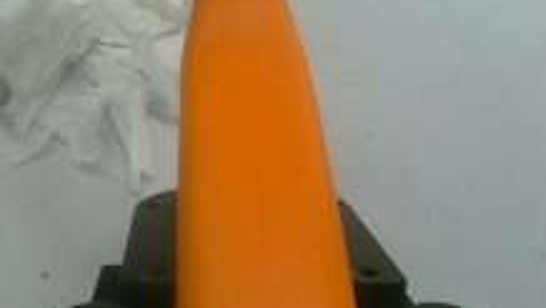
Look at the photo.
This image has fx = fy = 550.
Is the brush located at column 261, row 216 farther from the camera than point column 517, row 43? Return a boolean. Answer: False
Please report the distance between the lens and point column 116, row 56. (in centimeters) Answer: That's 26 cm.
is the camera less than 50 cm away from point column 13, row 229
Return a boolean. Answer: True
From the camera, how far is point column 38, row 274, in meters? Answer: Maybe 0.19 m.
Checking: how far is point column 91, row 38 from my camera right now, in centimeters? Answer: Depth: 26 cm.
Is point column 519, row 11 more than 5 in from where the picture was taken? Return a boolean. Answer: True
